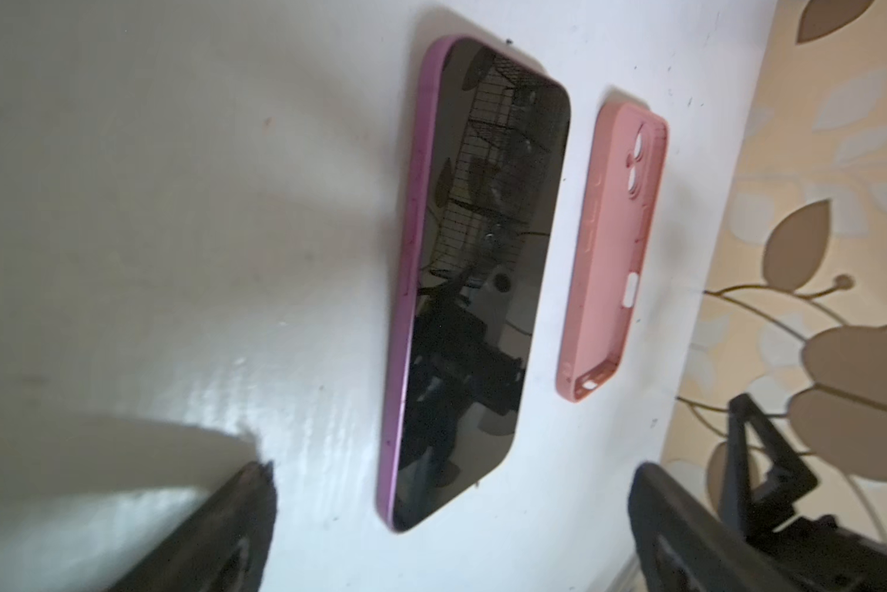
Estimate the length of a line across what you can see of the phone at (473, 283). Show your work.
Real span ≈ 15.2 cm
Edges: (449, 500), (499, 52)
Span in the image = √((499 − 449)² + (500 − 52)²) = 451 px
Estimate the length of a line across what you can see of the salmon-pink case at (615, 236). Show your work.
Real span ≈ 15.6 cm
Edges: (591, 391), (636, 104)
Span in the image = √((636 − 591)² + (391 − 104)²) = 291 px
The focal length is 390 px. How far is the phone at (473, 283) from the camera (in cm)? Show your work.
Depth = focal length × real span / span in the image = 390 × 15.2 / 451 = 13.1 cm
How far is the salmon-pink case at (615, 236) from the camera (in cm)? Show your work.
Depth = focal length × real span / span in the image = 390 × 15.6 / 291 = 20.9 cm
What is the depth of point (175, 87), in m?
0.07
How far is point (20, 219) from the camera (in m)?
0.06
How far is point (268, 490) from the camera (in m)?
0.09
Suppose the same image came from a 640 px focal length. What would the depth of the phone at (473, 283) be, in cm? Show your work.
Depth = focal length × real span / span in the image = 640 × 15.2 / 451 = 21.6 cm
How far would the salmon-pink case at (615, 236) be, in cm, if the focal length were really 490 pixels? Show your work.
Depth = focal length × real span / span in the image = 490 × 15.6 / 291 = 26.3 cm
